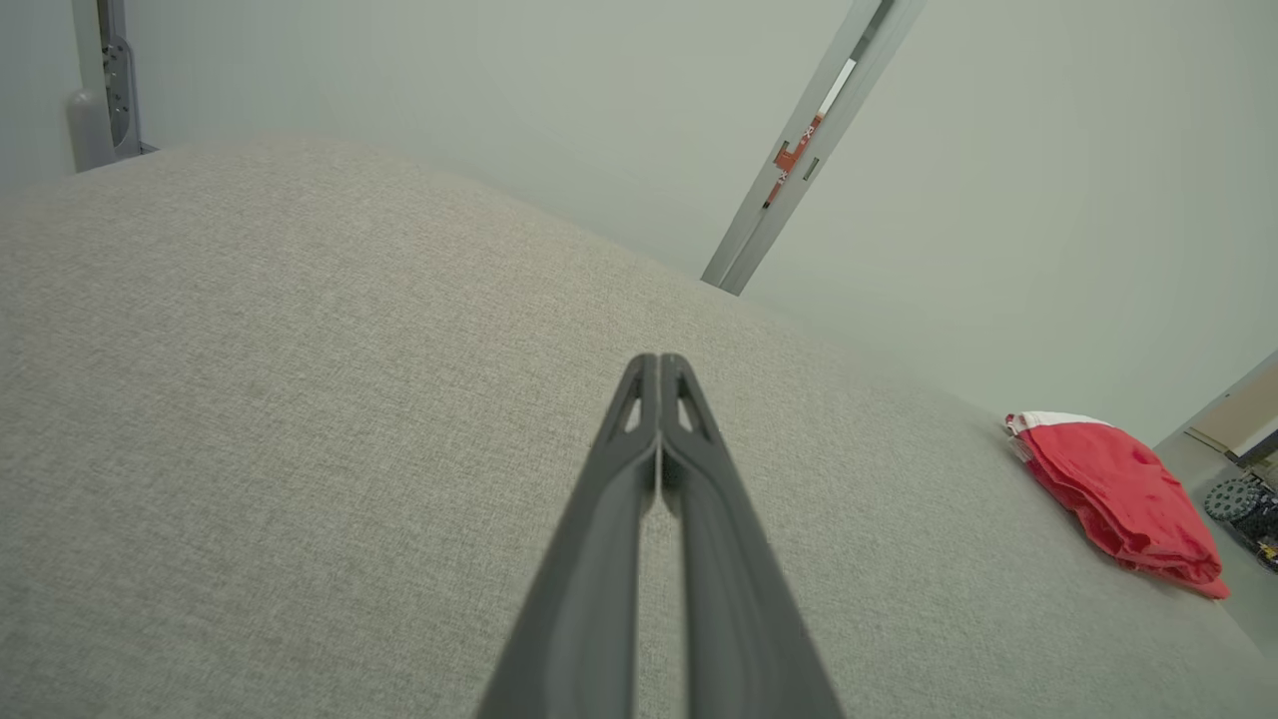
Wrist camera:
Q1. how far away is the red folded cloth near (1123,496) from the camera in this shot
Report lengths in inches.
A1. 16.2

